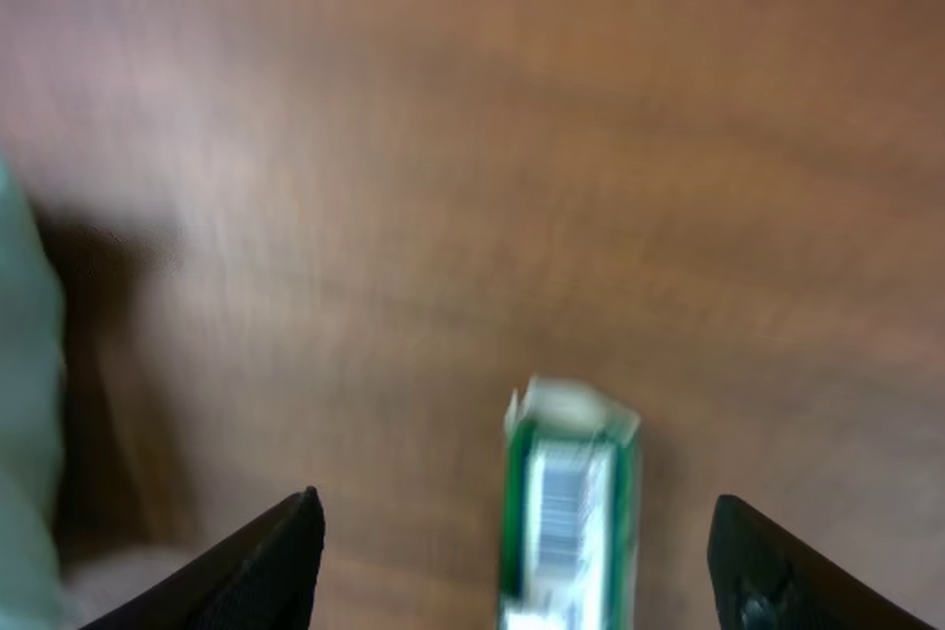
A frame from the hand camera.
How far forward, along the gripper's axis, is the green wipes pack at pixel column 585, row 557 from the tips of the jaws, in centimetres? 2.4 cm
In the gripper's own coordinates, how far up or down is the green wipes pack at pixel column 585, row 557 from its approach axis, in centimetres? 3.4 cm down
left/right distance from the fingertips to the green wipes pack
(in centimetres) 1.6 cm to the right
